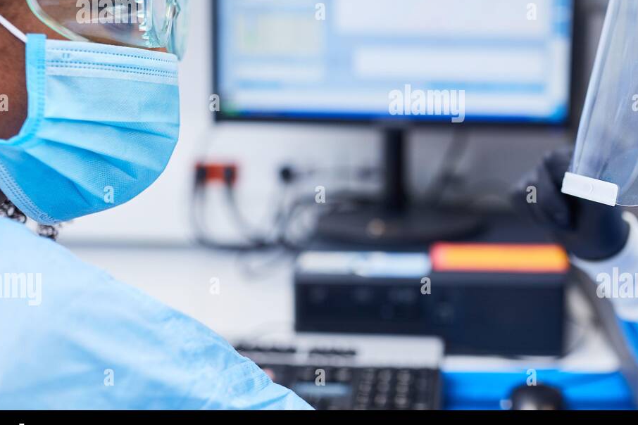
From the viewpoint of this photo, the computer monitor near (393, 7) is 4.0 ft away.
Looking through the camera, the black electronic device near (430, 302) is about 3.5 ft away.
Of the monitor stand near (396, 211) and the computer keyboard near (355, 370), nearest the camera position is the computer keyboard.
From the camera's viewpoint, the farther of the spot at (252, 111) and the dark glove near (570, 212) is the spot at (252, 111).
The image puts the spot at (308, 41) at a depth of 4.0 ft.
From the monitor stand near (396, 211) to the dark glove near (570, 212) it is 1.2 ft.
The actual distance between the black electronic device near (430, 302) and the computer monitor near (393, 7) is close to 1.4 ft.
